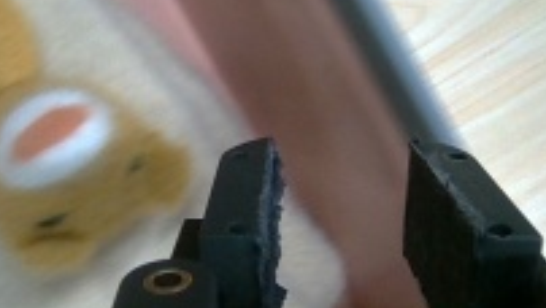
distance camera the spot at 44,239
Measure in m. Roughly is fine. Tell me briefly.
The depth of the spot at 44,239 is 0.12 metres.

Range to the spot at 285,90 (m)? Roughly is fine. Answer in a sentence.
The estimated depth of the spot at 285,90 from the camera is 0.16 metres.

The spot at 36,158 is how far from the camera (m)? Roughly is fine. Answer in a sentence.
Seen from the camera, the spot at 36,158 lies at a depth of 0.12 metres.

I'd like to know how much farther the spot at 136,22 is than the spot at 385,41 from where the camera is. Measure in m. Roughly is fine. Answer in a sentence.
Compared with the spot at 385,41, the spot at 136,22 is farther from the lens by 0.04 metres.

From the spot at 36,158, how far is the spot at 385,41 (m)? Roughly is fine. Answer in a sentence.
In the real scene, the spot at 36,158 and the spot at 385,41 are separated by 0.07 metres, point to point.

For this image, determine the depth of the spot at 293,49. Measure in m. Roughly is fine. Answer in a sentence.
Along the camera's viewing axis, the spot at 293,49 is 0.15 metres out.

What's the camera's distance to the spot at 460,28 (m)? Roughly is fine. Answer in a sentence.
The distance between the camera and the spot at 460,28 comes out to 0.24 metres.

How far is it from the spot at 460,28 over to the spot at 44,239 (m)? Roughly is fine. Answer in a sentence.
Measured in 3D, the distance from the spot at 460,28 to the spot at 44,239 is 0.18 metres.

